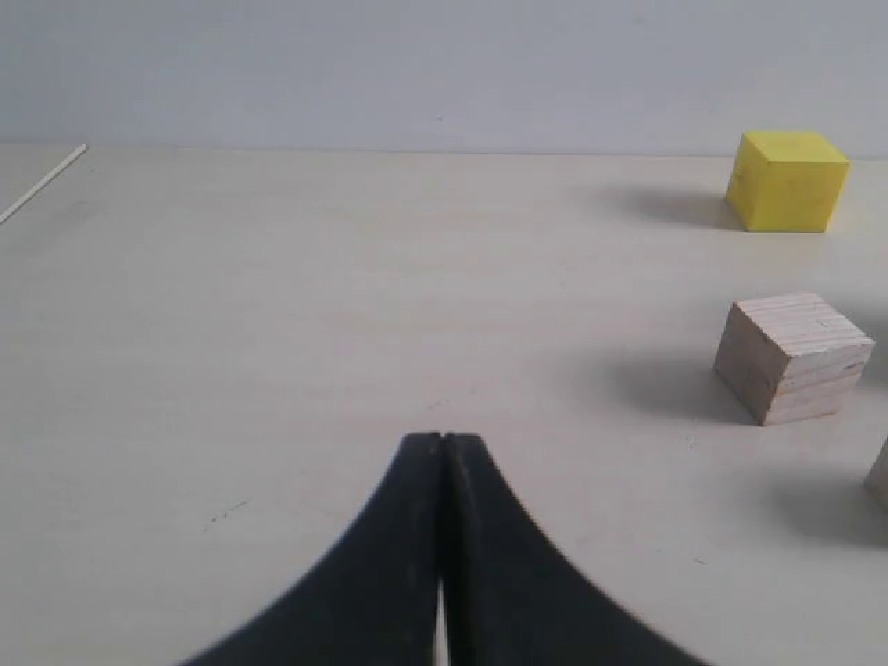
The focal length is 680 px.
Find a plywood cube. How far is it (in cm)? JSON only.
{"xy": [791, 357], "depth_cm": 34.0}
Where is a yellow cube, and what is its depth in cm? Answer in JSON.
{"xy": [787, 179], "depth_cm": 51.0}
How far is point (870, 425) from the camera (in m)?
0.370
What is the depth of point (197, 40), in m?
0.610
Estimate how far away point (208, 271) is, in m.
0.492
